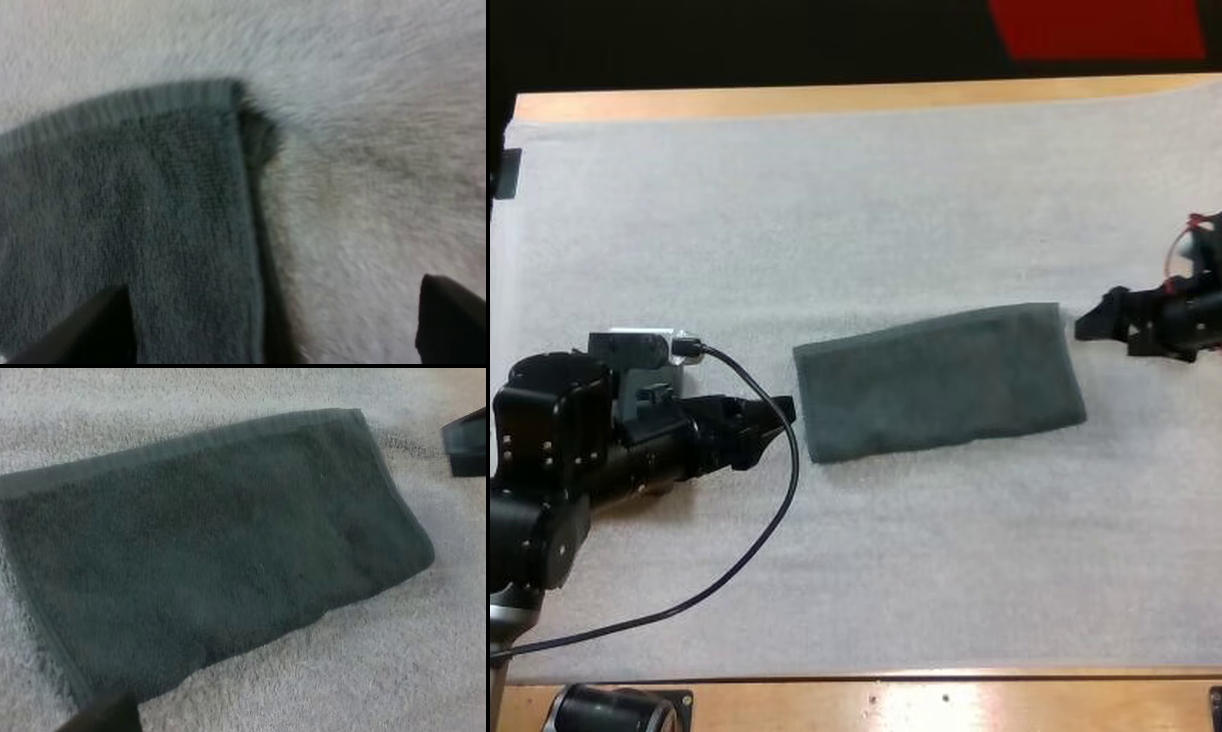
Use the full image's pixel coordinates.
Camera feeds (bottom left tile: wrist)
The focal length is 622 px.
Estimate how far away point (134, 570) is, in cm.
36.2
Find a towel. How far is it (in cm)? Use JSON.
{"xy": [201, 540], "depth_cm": 39.4}
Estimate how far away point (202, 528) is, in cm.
39.8
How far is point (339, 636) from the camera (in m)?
0.430
